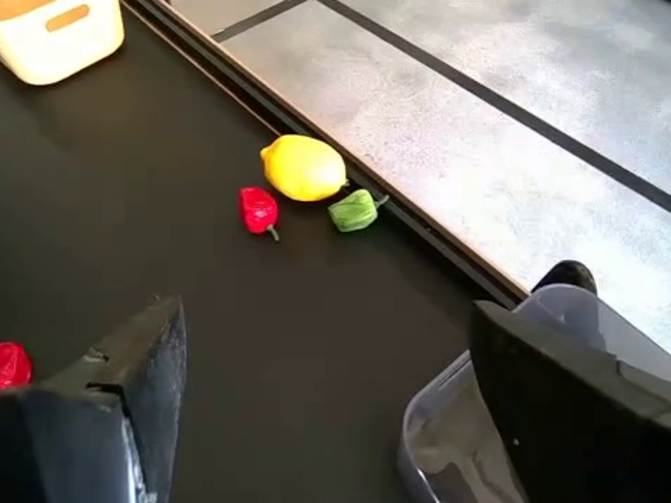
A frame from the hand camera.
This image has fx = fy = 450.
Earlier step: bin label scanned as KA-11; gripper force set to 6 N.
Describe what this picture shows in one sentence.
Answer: A gripper is held over a dark surface with a lemon, small red and green peppers, another red item at the left edge, a cream container and a translucent bin.
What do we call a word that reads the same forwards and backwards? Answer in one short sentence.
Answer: It is called a palindrome.
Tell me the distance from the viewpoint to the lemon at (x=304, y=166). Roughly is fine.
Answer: 14 inches
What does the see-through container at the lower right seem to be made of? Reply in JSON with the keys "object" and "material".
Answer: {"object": "see-through container", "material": "plastic"}
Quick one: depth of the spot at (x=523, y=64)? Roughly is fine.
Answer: 75 inches
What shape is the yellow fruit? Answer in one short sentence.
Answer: It is oval, with a small nub at the end.
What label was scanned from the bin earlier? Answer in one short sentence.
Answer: The bin label was scanned as KA-11.
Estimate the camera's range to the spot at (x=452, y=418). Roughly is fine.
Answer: 12 inches
